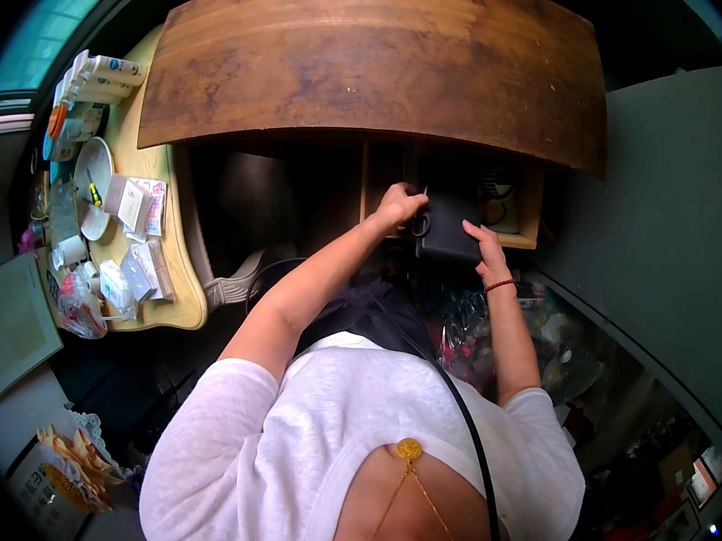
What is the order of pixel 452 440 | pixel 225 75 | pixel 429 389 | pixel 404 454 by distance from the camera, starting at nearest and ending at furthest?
pixel 404 454
pixel 452 440
pixel 429 389
pixel 225 75

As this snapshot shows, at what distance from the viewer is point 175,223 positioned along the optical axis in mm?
539

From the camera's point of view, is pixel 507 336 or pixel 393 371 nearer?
pixel 393 371

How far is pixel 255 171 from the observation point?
3.973 feet

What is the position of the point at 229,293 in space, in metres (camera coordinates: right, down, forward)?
(-0.373, 0.065, 0.727)

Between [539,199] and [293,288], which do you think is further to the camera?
[539,199]

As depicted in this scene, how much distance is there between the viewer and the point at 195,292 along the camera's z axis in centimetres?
58.1

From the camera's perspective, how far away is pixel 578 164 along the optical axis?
321mm

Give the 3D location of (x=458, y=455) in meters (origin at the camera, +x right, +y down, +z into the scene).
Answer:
(0.084, 0.164, 0.194)

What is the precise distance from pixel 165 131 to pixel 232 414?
496 millimetres

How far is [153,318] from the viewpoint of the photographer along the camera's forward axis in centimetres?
63.3

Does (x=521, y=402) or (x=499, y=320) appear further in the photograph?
(x=499, y=320)

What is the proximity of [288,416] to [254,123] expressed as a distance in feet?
1.295

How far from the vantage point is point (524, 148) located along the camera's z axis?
32.6 centimetres

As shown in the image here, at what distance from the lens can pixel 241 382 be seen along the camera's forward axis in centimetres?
20.7

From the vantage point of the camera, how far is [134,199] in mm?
485

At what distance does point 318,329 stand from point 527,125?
0.443 m

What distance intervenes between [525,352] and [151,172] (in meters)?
0.859

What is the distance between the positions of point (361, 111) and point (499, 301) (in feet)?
1.191

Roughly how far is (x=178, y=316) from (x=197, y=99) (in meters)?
0.520

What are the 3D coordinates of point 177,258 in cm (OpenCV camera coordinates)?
(-44.0, -2.7, 56.1)

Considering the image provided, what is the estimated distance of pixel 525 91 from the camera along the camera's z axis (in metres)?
0.301

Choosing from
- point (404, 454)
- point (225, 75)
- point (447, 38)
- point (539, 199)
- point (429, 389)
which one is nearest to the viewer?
point (404, 454)
